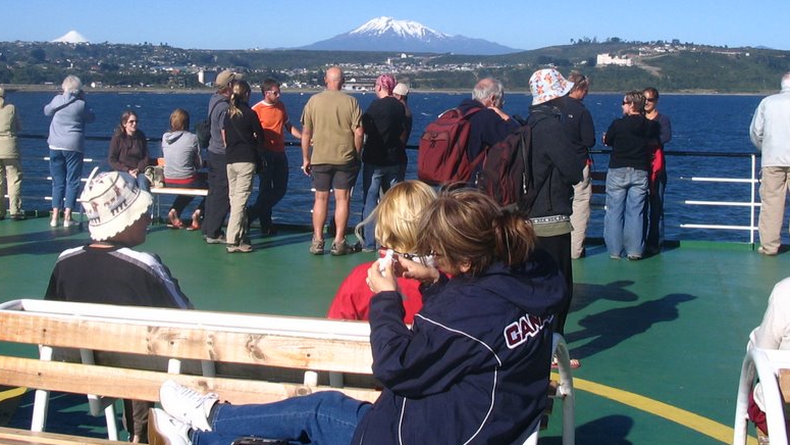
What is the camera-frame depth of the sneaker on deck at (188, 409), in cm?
325.6
